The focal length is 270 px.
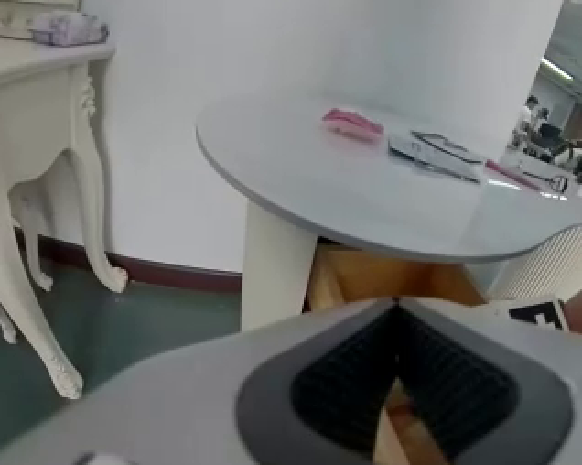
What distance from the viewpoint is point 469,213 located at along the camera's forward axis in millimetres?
244

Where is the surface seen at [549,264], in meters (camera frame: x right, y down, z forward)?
(0.741, 0.142, 0.593)

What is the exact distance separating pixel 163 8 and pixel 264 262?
614 mm

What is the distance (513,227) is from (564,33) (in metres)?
4.716

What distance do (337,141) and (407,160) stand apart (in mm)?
99

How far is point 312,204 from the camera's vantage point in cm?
21.4

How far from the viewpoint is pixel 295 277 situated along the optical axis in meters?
0.365

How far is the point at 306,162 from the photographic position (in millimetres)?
276

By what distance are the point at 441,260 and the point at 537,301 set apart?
0.088 m

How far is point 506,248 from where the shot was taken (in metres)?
0.198

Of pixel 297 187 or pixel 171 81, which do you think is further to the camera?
pixel 171 81

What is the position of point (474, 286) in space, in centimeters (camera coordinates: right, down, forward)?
(24.1, 8.6, 32.4)

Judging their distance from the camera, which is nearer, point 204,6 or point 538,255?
point 204,6

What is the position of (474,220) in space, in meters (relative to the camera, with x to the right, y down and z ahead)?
(0.177, -0.005, 0.232)

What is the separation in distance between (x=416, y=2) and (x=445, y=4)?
90 millimetres

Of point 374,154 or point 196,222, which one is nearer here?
point 374,154

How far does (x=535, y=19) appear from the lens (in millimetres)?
452

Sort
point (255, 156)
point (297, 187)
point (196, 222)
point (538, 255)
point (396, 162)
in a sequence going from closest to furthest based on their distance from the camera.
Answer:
point (297, 187) < point (255, 156) < point (396, 162) < point (538, 255) < point (196, 222)

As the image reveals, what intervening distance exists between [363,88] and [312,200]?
56.7 centimetres

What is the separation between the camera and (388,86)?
63.2 cm

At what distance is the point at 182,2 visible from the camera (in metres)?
0.526

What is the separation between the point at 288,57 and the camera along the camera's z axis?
1.963 ft

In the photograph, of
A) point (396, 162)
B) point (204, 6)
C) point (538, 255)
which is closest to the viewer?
point (396, 162)
